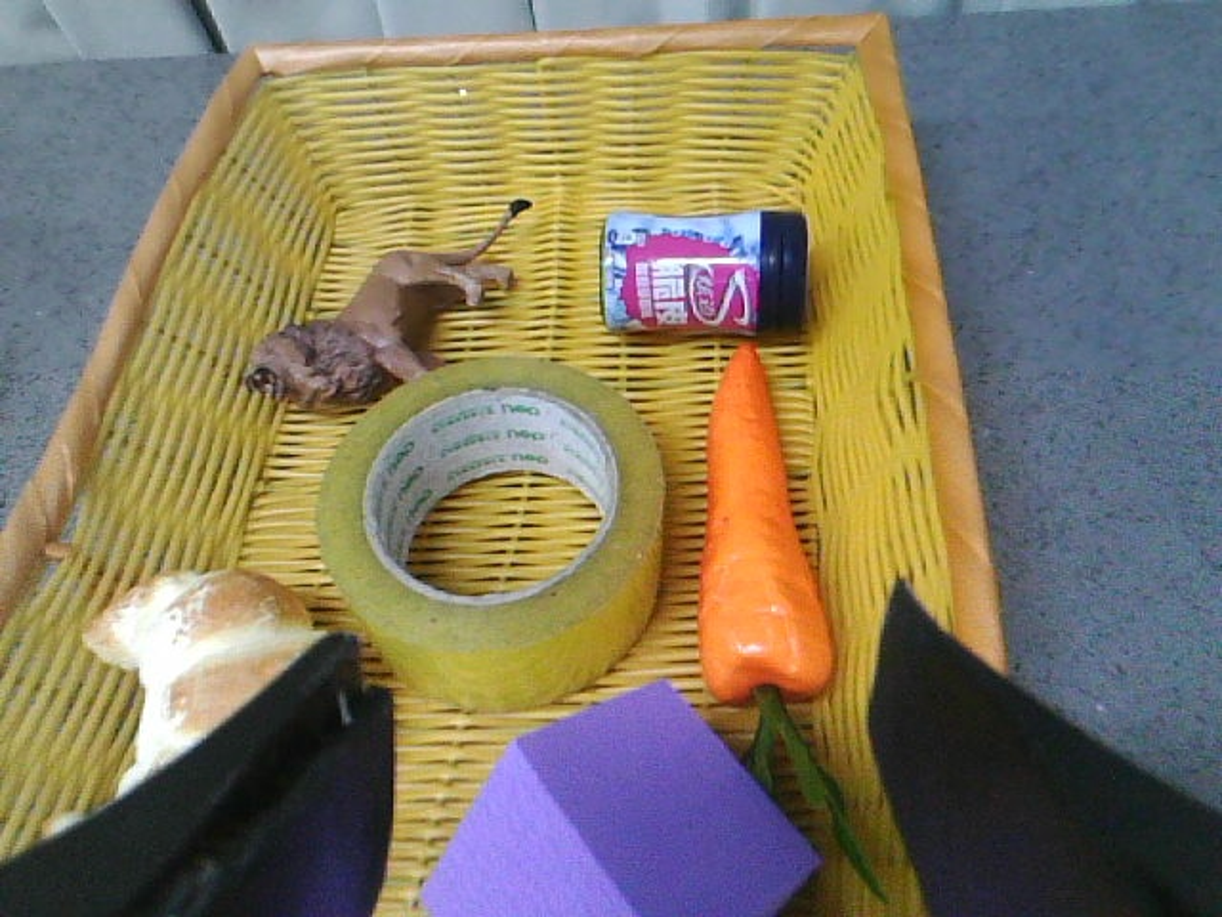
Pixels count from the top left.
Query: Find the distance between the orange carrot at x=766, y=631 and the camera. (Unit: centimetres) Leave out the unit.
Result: 27.4
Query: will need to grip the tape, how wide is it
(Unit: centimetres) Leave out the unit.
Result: 10.6
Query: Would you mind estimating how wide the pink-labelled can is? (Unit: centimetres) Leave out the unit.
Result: 4.3
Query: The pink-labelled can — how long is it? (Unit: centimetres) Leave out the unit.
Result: 7.6
